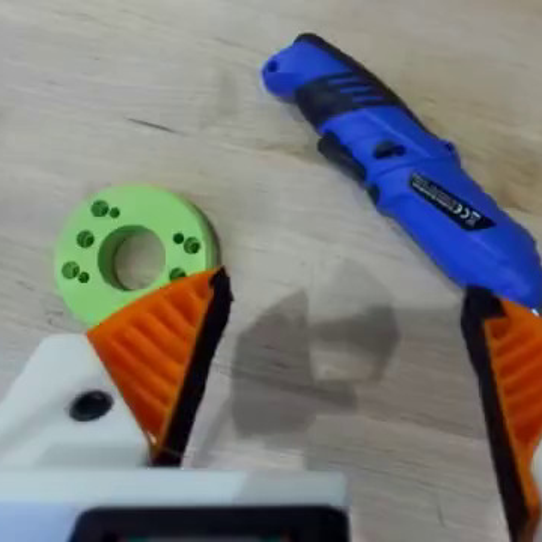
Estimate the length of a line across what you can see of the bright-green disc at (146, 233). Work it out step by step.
Real span ≈ 8.7 cm
Endpoints: (56, 278), (197, 209)
Apparent span = sqrt((197 - 56)^2 + (278 - 209)^2) = 157 px
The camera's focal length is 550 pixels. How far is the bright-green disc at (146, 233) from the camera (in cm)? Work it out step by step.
Depth = focal length * real span / apparent span = 550 * 8.7 / 157 = 30.5 cm
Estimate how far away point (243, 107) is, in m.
0.34
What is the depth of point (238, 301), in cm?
32.4
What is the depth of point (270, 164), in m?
0.34
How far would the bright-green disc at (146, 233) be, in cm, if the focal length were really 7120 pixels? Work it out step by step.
Depth = focal length * real span / apparent span = 7120 * 8.7 / 157 = 394.5 cm
